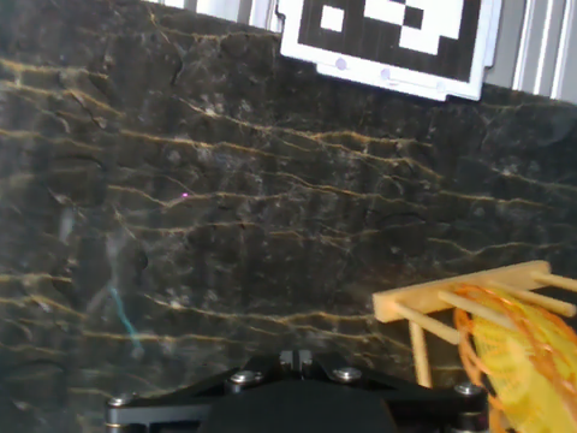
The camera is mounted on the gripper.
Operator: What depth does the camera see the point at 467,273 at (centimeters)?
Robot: 46 cm
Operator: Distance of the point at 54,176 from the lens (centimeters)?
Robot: 39 cm
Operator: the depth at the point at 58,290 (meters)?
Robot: 0.39 m
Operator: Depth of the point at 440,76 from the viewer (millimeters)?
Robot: 443 mm
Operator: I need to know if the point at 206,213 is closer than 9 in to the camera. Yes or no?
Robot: no
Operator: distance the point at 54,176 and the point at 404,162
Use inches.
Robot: 10 in
